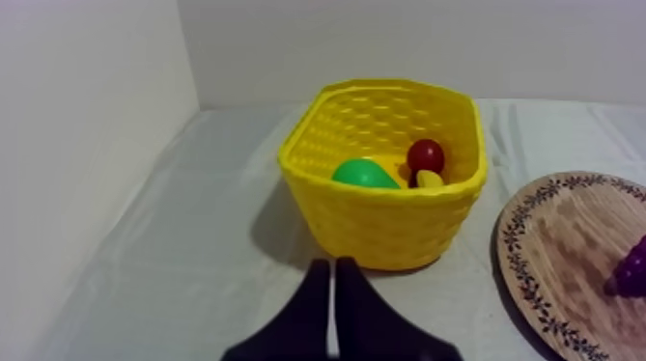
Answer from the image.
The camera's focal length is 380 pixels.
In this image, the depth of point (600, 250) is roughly 12.3 in.
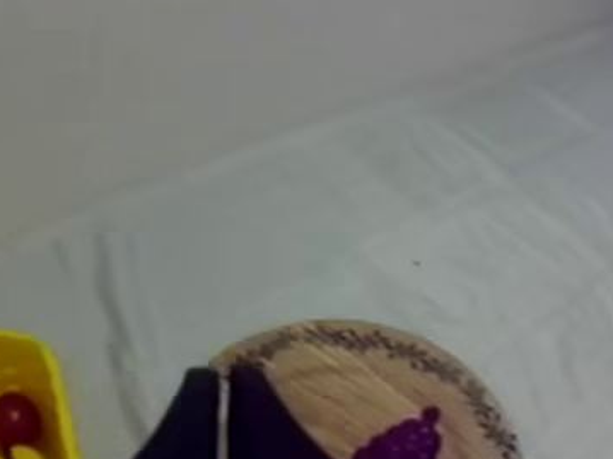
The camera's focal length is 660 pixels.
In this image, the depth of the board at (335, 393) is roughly 23.1 in.
